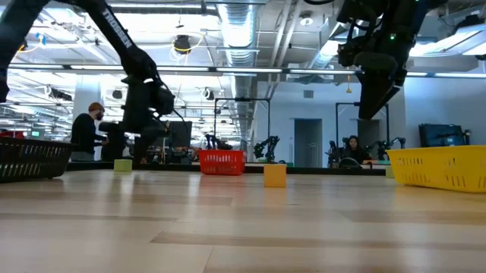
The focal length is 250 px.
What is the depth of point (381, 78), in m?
0.38
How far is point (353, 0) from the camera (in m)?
0.39
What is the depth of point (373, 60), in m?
0.35
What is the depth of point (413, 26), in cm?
38.3
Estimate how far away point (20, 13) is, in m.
0.44
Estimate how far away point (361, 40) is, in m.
0.42
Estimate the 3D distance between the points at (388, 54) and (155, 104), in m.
0.57
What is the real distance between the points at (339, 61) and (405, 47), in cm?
10.0
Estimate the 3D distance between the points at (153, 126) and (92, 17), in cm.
28.3
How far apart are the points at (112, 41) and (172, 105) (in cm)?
22.0
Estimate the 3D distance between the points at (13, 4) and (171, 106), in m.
0.38
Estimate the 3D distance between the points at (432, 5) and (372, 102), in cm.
18.2
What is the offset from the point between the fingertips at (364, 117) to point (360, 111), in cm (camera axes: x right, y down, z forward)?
-2.0, -1.0, -2.7
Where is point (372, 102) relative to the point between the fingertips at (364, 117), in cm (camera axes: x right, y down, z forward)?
-0.8, -2.2, -4.4
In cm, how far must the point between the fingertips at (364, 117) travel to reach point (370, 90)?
6.1
